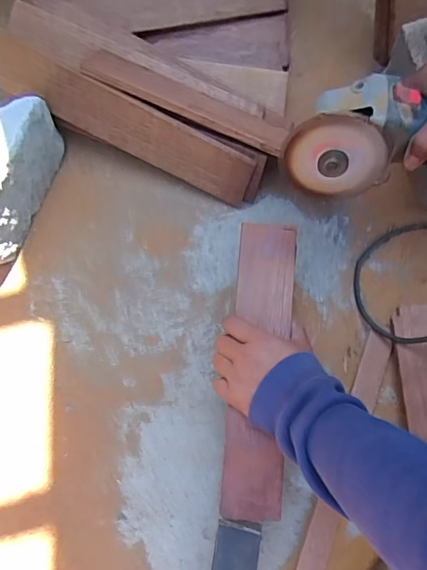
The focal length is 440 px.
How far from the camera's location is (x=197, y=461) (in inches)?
20.16

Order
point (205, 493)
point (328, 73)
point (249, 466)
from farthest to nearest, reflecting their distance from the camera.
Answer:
point (328, 73)
point (205, 493)
point (249, 466)

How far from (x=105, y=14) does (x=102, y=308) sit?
395 mm

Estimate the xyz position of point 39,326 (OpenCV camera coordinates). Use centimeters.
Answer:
(-22.7, 6.7, 60.2)

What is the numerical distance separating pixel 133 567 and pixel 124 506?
0.071 m

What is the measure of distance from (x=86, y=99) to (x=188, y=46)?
0.183 meters

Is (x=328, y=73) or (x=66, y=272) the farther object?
(x=328, y=73)

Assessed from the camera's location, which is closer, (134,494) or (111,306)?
(134,494)

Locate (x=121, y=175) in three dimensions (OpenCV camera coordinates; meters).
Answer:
(-0.126, -0.137, 0.682)

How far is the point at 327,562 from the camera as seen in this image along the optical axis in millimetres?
452

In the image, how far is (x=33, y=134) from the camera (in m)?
0.620

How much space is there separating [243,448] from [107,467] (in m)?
0.192

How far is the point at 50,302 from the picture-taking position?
614mm

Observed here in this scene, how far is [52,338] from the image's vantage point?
0.594 metres

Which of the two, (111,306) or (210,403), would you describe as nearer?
(210,403)

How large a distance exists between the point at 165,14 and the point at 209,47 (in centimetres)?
7.1

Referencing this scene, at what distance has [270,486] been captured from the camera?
0.422 meters

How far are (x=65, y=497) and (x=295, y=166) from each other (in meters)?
0.458

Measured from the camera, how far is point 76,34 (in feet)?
2.187

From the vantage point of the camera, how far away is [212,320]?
1.918ft

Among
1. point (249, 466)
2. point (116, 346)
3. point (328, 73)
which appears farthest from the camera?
point (328, 73)

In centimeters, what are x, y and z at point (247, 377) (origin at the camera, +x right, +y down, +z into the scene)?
(3.5, 10.0, 43.6)

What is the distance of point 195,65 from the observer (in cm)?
67.9
